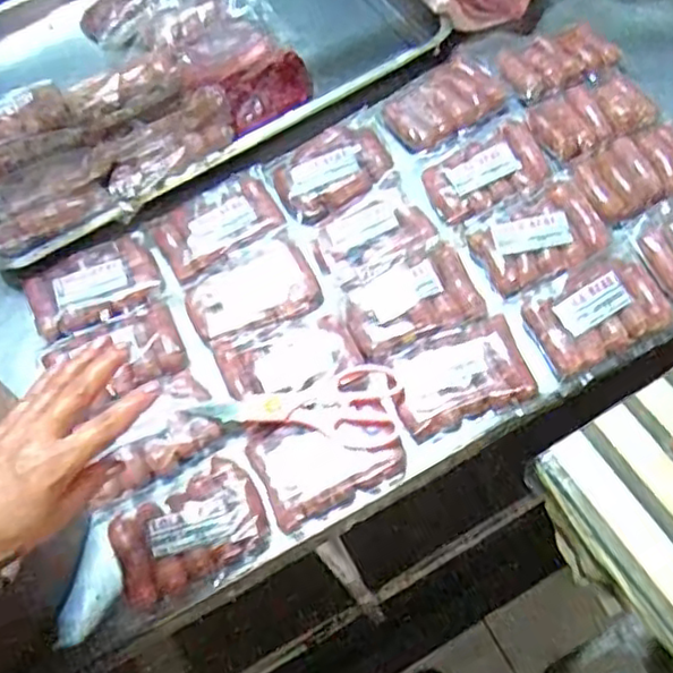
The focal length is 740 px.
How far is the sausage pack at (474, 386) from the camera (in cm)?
69.4
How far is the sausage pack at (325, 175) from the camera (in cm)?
81.0
